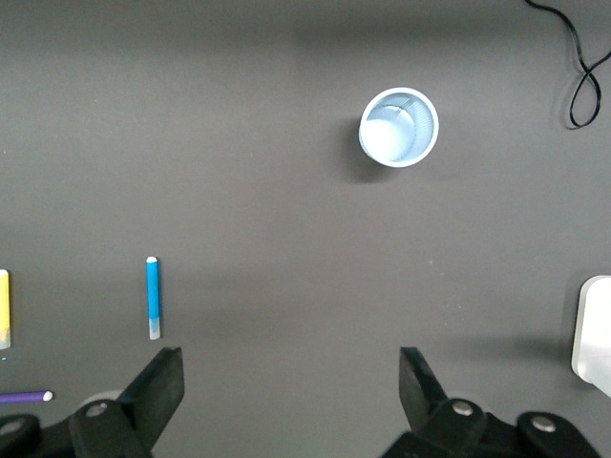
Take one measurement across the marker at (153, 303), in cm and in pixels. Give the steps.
Real size ≈ 13.4 cm
Edge pixels: (152, 257), (155, 339)
Size in pixels = √((155 − 152)² + (339 − 257)²) = 82 px
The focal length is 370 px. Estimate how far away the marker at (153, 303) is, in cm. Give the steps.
Distance = focal length × real size / size in pixels = 370 × 13.4 / 82 = 60.5 cm
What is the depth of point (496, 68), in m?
0.50
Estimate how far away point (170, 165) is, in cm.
54.4
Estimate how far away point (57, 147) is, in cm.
54.6
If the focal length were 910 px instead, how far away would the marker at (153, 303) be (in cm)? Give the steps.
Distance = focal length × real size / size in pixels = 910 × 13.4 / 82 = 148.7 cm
